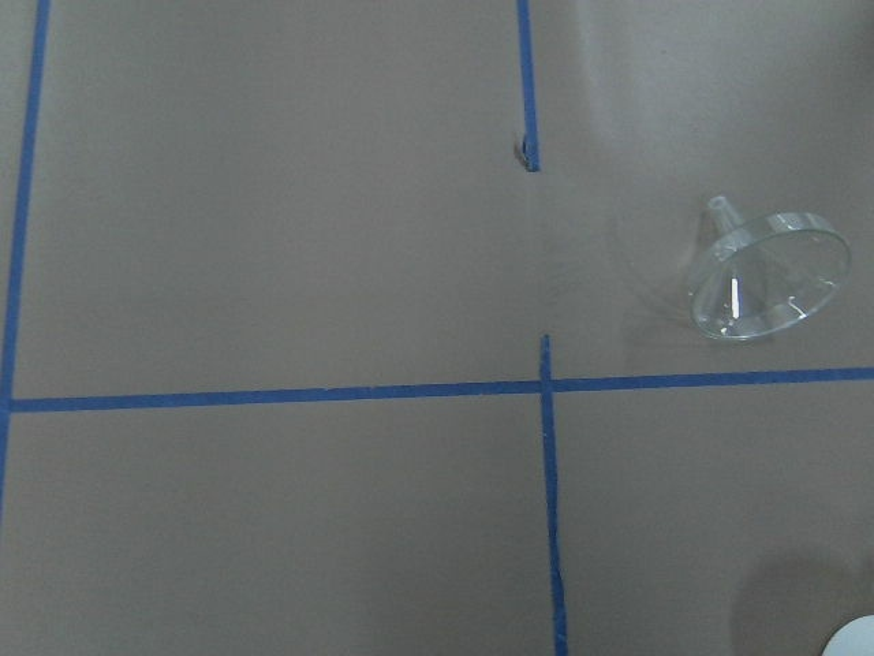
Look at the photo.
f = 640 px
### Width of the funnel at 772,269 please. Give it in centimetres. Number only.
11.8

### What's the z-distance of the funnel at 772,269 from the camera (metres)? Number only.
0.513

